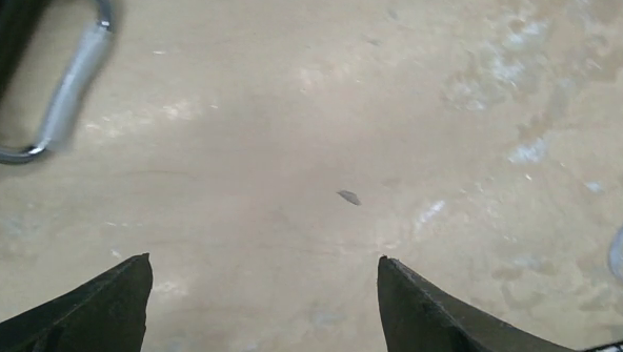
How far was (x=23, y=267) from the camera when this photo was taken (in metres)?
0.268

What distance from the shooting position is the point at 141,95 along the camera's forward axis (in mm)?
258

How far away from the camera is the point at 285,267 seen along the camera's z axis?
280mm

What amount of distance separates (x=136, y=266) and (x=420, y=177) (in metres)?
0.191

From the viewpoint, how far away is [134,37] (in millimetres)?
253

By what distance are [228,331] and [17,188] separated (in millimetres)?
156

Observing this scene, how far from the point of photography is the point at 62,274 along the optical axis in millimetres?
270

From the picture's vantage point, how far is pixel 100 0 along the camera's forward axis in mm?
235

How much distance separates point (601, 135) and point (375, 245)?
0.497ft

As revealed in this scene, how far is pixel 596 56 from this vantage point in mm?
273

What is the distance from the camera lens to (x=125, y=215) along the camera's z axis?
0.267 metres

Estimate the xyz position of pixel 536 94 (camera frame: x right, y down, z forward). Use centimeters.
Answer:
(13.2, -4.8, 27.4)

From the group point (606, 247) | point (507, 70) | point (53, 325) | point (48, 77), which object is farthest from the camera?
point (606, 247)

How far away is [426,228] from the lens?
283 mm

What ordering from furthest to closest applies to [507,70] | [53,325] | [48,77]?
[507,70] → [48,77] → [53,325]

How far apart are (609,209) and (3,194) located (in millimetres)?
372

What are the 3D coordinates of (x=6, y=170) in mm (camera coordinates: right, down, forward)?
(-182, -3, 258)

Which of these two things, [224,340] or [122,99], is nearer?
[122,99]

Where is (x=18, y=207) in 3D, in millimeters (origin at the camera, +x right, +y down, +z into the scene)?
(-177, 19, 262)

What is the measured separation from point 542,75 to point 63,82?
0.897ft

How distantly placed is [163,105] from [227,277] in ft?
0.366

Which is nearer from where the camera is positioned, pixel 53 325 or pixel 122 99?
pixel 53 325
